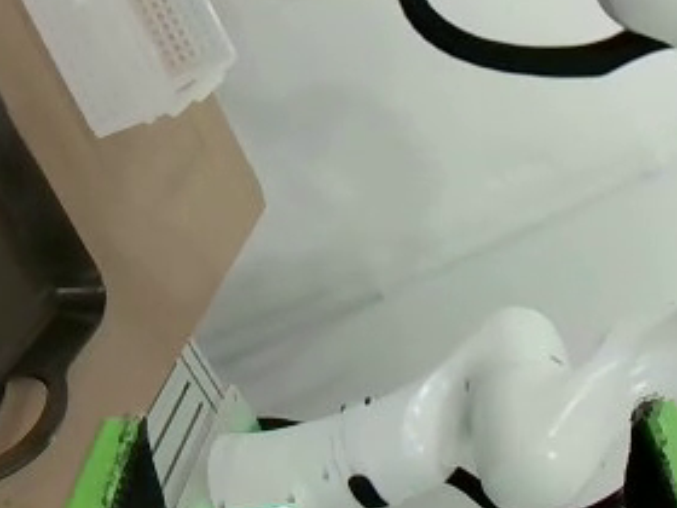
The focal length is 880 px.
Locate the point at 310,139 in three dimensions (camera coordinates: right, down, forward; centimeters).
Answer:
(-5.2, -21.3, 162.7)

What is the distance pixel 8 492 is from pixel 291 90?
47.73 inches

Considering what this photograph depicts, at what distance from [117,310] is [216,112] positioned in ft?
1.214

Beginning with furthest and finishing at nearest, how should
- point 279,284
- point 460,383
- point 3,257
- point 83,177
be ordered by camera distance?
point 279,284 → point 460,383 → point 83,177 → point 3,257

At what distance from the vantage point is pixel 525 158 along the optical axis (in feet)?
5.292

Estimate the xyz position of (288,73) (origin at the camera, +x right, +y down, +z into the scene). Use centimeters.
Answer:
(-9.1, -32.4, 156.7)

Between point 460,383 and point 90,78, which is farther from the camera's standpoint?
point 460,383

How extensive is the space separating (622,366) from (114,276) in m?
0.480

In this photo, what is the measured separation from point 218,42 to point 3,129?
0.272 meters

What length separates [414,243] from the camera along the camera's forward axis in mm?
1716

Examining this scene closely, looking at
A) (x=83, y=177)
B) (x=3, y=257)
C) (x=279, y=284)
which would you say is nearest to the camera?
(x=3, y=257)

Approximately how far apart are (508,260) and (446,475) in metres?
0.860

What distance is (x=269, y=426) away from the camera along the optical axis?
107.0 centimetres

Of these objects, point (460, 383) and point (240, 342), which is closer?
point (460, 383)

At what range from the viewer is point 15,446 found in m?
0.434

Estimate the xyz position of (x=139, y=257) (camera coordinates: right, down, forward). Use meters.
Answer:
(-0.156, 0.004, 0.679)

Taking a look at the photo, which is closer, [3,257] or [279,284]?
[3,257]

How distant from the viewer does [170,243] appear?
28.91 inches

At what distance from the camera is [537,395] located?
0.827 m

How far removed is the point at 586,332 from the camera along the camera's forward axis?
1769 millimetres

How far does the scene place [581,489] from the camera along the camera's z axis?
819mm

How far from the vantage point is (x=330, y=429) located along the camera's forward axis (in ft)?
3.114

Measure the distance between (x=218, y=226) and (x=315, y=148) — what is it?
82.1cm
